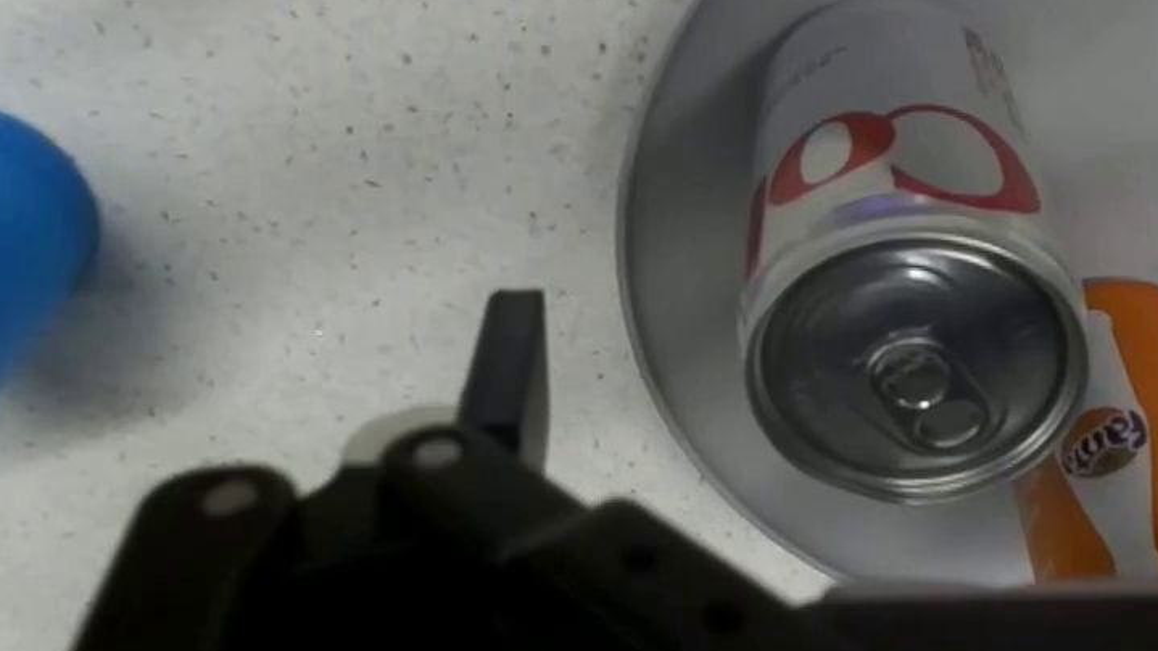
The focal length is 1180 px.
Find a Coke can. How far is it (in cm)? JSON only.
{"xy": [913, 345], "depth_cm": 18.6}
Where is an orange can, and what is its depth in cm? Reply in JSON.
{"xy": [1128, 506], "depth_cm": 23.7}
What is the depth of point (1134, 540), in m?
0.231
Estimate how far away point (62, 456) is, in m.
0.369
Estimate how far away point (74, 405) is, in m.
0.357
